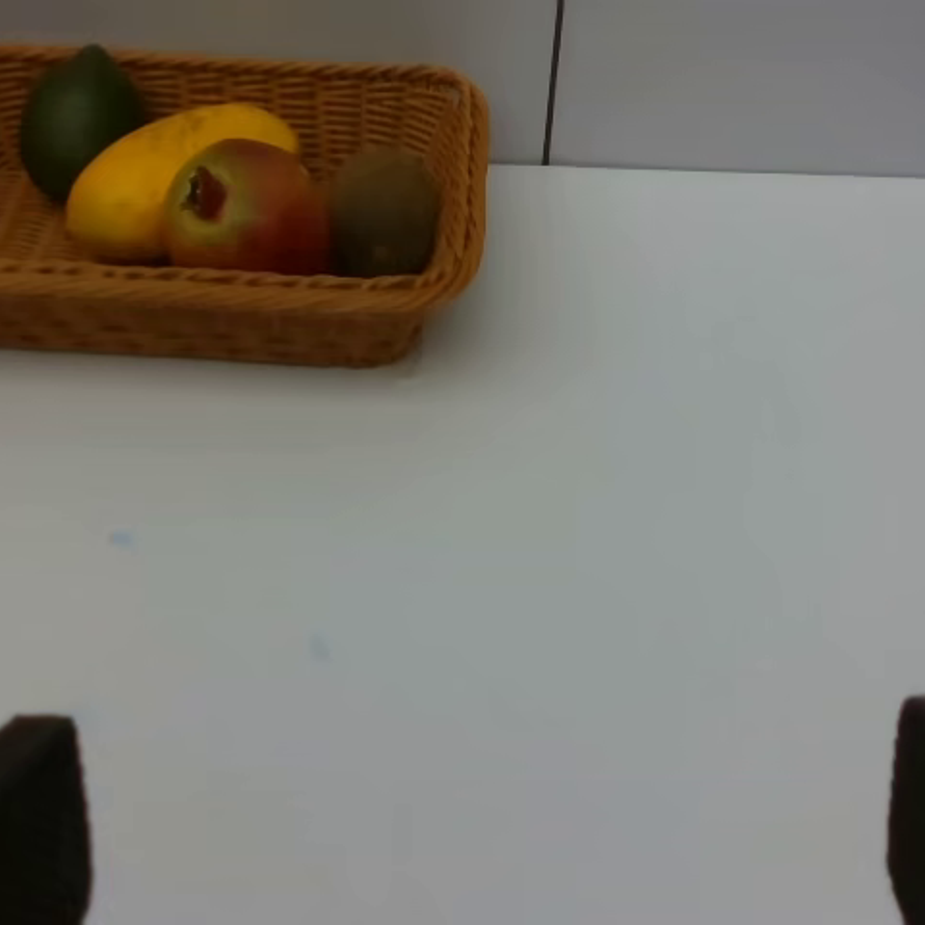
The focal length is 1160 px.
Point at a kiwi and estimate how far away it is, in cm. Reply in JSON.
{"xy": [382, 197], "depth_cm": 55.2}
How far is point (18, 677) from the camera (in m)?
0.436
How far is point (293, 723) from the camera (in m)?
0.425
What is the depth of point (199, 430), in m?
0.527
